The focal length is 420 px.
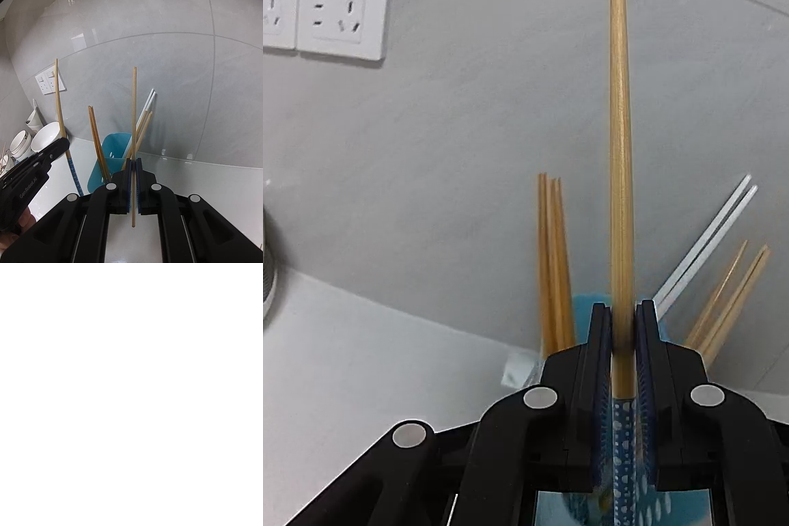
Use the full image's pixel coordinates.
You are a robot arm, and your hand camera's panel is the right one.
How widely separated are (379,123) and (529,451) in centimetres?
27.6

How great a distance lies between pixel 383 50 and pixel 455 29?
0.182 ft

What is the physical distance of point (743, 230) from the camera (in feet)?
0.888

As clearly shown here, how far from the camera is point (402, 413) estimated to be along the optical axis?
32.9 centimetres

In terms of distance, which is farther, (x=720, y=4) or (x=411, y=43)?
(x=411, y=43)

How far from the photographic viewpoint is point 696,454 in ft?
0.217

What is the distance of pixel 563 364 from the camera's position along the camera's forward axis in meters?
0.096

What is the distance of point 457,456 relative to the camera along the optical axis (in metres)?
0.077

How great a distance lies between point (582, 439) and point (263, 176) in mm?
403

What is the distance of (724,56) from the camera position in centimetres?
20.5

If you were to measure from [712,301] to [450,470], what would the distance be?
19.4 centimetres

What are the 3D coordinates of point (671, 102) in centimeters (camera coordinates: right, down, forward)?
(8.6, -9.8, 23.1)

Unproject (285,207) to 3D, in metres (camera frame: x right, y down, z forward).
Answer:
(-0.242, -0.046, 0.365)

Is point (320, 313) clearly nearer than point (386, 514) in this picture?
No

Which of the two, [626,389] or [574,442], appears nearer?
[574,442]

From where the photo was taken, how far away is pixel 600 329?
106 mm

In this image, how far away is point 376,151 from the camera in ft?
0.991

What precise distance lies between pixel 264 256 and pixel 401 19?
0.266 metres

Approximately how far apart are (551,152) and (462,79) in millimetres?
77

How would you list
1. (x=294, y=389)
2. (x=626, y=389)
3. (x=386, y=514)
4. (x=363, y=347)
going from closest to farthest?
1. (x=386, y=514)
2. (x=626, y=389)
3. (x=294, y=389)
4. (x=363, y=347)

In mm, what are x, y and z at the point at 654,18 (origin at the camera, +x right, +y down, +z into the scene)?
(69, -141, 203)

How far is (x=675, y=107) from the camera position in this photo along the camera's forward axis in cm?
23.3

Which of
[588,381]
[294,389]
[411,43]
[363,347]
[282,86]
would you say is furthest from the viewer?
[363,347]
